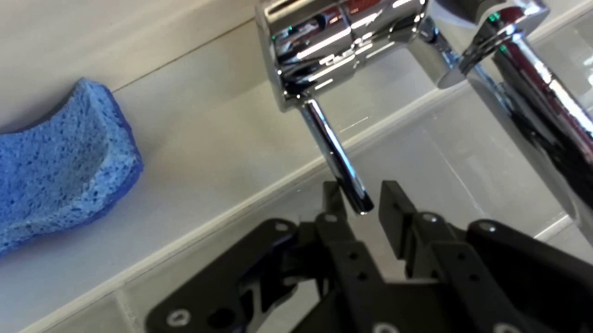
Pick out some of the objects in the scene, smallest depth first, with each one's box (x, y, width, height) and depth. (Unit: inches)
1. chrome faucet: [256, 0, 337, 243], 5.5 in
2. blue sponge: [0, 79, 143, 176], 6.6 in

